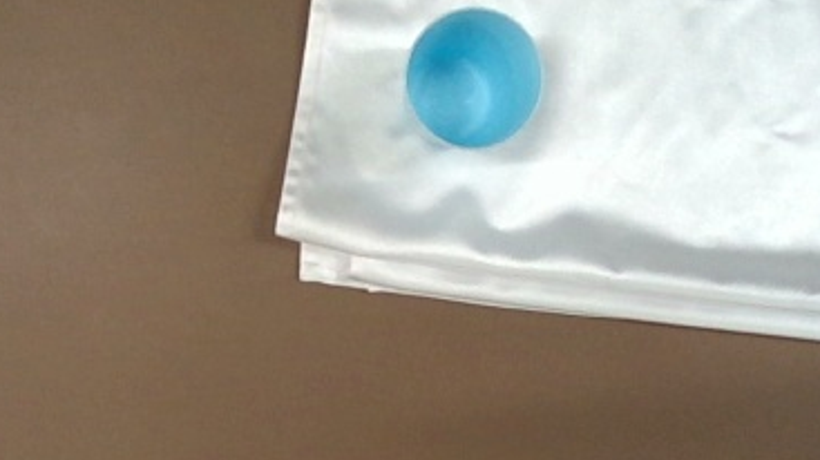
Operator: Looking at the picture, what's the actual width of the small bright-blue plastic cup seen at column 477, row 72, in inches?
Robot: 2.9 inches
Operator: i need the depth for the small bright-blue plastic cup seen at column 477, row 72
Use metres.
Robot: 0.471 metres
